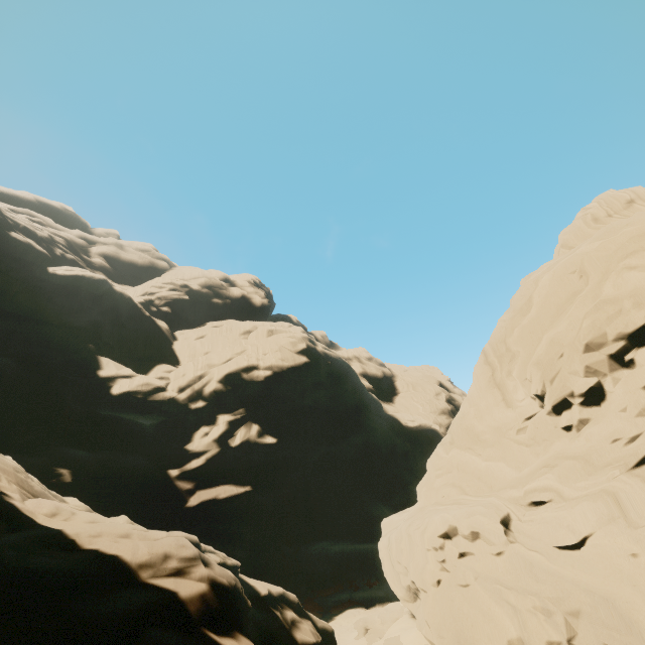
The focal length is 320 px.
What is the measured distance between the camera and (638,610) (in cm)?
1130

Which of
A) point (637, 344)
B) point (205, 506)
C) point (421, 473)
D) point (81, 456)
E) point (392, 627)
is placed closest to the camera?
point (637, 344)

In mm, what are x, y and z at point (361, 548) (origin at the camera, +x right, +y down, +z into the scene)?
(5328, 31066, 44281)

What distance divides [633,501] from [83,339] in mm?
56346

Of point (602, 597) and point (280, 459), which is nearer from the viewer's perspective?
point (602, 597)

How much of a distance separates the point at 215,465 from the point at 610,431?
38.1m

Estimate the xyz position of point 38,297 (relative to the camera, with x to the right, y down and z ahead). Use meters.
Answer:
(-40.22, -3.50, 45.72)

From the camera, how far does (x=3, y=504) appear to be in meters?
7.36

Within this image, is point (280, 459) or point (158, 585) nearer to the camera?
point (158, 585)

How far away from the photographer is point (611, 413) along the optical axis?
16.0 m

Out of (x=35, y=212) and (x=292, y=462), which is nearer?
(x=292, y=462)

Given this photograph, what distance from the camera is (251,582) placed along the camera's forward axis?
11555 mm

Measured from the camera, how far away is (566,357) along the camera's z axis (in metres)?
17.9

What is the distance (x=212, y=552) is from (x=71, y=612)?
15.7 feet

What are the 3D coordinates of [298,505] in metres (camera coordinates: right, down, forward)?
(-3.02, 23.34, 41.16)

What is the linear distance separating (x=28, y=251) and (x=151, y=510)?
150ft

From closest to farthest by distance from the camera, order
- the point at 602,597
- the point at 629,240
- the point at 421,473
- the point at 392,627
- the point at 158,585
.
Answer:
the point at 158,585
the point at 602,597
the point at 629,240
the point at 392,627
the point at 421,473

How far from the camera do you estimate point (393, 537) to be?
22000 millimetres

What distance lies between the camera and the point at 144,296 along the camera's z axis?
5809 centimetres

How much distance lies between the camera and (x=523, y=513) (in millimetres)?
16688

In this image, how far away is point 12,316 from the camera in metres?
42.2

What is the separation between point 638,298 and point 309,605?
41.7 meters

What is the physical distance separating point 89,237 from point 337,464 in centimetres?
7317
